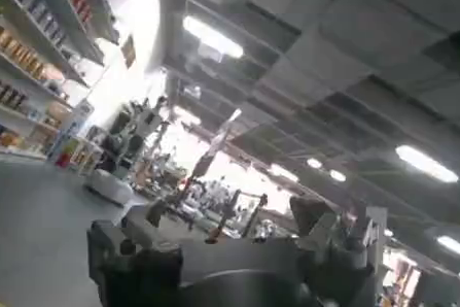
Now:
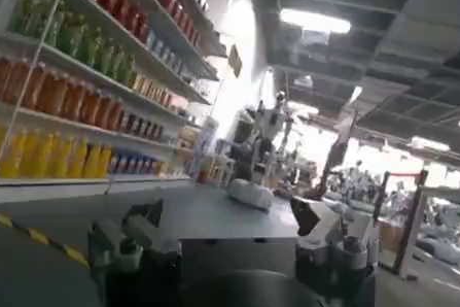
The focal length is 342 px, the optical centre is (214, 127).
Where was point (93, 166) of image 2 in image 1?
out of view
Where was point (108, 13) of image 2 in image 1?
out of view
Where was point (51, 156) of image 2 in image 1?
out of view
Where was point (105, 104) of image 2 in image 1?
out of view
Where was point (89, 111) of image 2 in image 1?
out of view
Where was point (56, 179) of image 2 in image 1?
out of view
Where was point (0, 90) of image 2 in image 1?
out of view
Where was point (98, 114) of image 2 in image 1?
out of view
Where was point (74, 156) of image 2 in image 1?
out of view
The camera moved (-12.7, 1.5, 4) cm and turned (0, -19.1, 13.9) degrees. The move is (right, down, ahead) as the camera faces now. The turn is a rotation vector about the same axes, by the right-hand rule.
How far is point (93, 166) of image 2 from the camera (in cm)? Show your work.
In image 1: out of view, so can't triangulate
Depth ~ 222.5 cm
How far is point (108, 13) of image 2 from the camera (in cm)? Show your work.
In image 1: out of view, so can't triangulate
Depth ~ 180.6 cm
